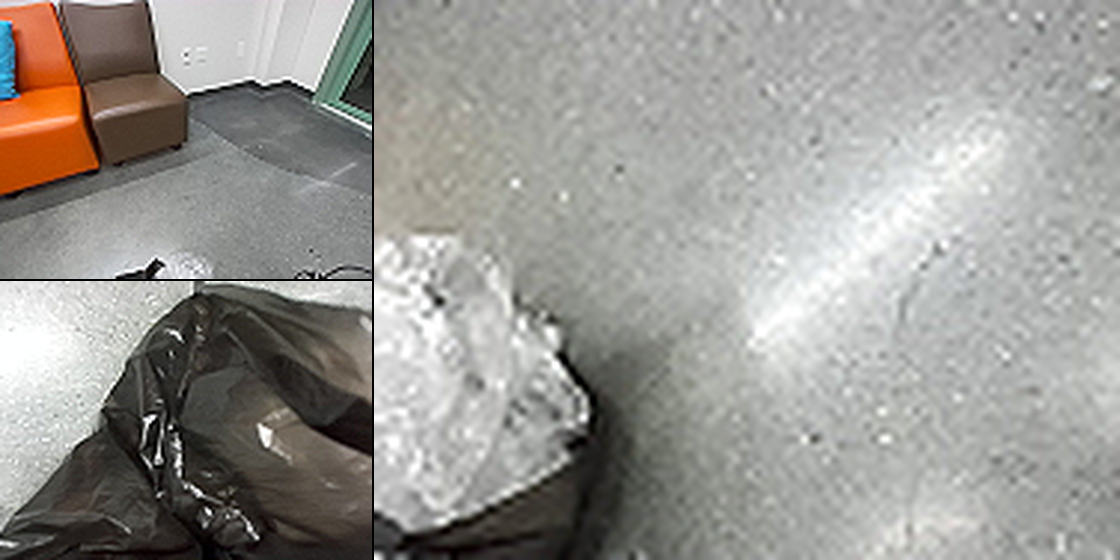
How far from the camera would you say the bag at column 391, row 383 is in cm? 35.9 centimetres
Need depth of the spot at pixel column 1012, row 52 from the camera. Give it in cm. 29.3 centimetres
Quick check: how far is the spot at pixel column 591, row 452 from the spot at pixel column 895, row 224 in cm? 26.0 centimetres
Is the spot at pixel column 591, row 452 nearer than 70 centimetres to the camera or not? Yes
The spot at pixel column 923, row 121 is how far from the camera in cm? 31.6 centimetres
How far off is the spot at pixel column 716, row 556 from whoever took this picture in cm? 35.3 centimetres
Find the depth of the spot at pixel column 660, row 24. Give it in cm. 44.8 centimetres
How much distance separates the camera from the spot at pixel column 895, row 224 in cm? 31.7 centimetres
